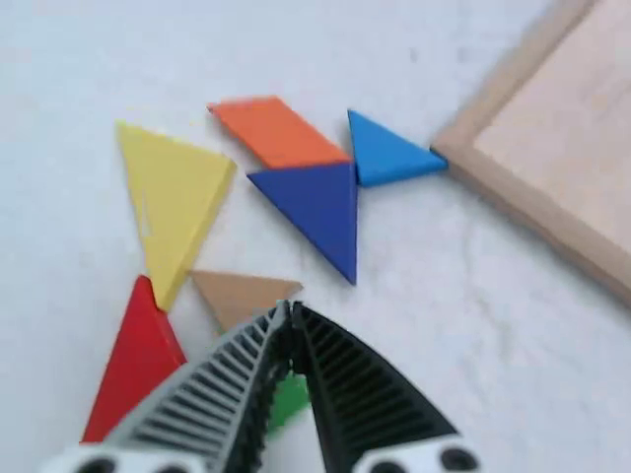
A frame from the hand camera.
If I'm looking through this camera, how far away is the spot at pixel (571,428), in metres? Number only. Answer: 0.130
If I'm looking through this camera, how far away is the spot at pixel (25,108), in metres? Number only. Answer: 0.230
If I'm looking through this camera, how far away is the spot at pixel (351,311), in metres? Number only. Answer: 0.157
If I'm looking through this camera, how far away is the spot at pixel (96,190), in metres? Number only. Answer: 0.202
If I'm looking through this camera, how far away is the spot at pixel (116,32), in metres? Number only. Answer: 0.229
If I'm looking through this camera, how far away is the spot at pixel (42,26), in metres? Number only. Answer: 0.247
